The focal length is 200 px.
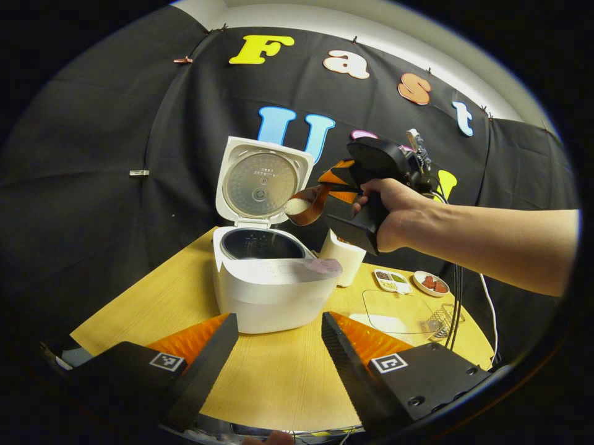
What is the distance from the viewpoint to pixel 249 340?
31.5 cm

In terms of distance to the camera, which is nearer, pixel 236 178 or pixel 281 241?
pixel 236 178

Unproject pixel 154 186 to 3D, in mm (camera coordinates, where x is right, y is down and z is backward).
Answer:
(-666, -197, -744)

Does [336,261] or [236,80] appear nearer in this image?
[336,261]

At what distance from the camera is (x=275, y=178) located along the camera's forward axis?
49.1 centimetres

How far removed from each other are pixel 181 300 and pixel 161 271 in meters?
0.144

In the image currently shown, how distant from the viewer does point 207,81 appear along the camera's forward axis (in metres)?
0.625

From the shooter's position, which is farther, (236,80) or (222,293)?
(236,80)

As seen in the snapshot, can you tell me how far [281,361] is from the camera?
277mm

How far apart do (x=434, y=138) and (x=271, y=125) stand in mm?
810

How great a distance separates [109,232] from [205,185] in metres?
0.518

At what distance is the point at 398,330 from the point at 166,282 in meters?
0.632

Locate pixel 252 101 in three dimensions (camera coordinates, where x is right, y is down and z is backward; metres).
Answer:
(-0.177, -0.603, -0.694)

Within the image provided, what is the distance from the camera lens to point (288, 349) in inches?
12.32

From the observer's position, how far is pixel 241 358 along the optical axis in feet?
0.857

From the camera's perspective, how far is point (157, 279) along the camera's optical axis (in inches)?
15.66

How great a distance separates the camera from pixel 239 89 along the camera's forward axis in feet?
2.186
